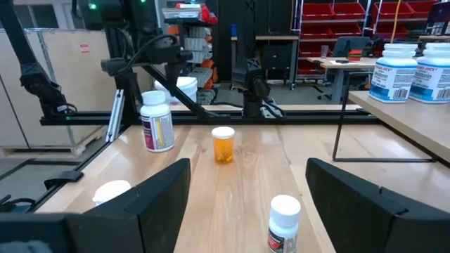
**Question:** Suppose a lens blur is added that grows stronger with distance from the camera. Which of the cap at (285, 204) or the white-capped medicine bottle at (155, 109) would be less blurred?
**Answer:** the cap

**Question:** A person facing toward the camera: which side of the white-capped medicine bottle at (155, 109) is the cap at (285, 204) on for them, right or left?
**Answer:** left

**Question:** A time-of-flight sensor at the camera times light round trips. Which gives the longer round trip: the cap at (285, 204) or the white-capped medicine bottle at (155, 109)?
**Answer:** the white-capped medicine bottle

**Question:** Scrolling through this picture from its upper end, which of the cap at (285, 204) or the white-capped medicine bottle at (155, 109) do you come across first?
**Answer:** the white-capped medicine bottle

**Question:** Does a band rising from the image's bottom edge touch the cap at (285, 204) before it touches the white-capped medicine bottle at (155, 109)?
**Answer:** yes

